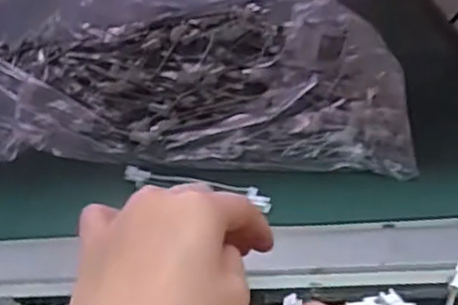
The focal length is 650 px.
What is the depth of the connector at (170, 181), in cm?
47.1
